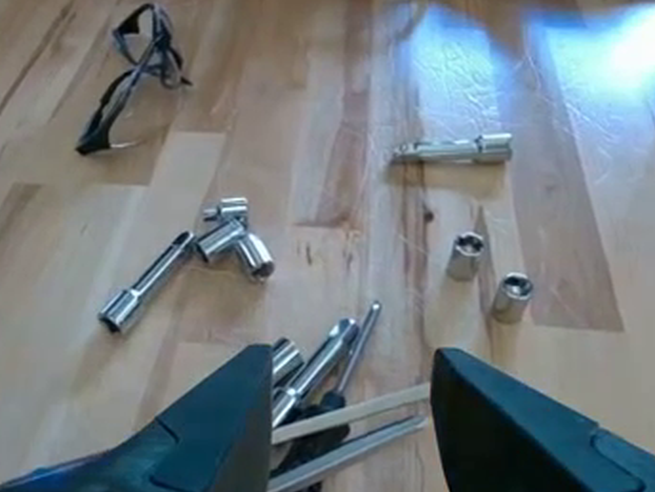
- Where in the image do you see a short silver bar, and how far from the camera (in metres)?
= (452, 149), 0.389 m
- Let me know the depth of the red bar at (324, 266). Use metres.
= Not in frame
